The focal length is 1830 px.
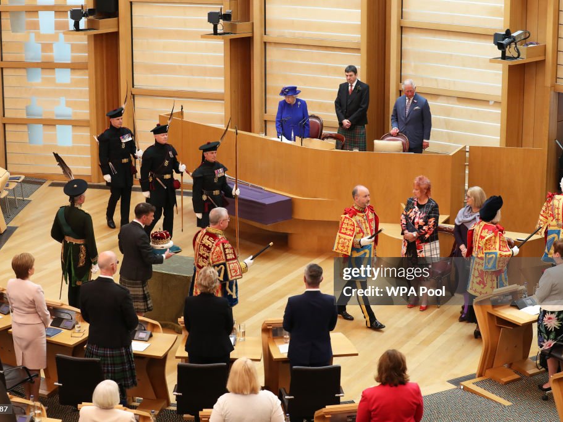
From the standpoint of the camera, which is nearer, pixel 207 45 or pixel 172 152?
pixel 172 152

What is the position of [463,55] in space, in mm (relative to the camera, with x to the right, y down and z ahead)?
(2325, -1978, 23341)

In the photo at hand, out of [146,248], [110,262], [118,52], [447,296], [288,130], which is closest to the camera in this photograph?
[110,262]

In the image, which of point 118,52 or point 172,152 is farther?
point 118,52

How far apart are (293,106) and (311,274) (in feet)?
36.1

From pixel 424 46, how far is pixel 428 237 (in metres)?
6.44

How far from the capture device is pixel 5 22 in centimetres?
2910

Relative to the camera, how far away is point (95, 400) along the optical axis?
36.2 ft

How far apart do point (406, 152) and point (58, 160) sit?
15.2 feet

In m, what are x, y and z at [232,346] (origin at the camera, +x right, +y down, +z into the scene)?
(-0.36, 1.01, 13.62)

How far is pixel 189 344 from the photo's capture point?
13.6m

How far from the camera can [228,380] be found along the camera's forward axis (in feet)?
35.9

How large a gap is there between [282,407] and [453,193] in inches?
321

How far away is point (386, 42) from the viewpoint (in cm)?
2532

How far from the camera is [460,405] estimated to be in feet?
48.9

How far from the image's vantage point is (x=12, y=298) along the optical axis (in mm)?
14130

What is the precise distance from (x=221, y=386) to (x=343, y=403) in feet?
6.46

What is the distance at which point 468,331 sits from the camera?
17963mm

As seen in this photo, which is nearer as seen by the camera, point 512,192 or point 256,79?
point 512,192

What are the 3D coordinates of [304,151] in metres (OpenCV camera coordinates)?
(0.28, -0.73, 22.36)

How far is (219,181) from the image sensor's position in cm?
2104

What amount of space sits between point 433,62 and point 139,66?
6.04m

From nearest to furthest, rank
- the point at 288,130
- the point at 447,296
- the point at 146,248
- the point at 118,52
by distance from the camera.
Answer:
the point at 146,248 < the point at 447,296 < the point at 288,130 < the point at 118,52
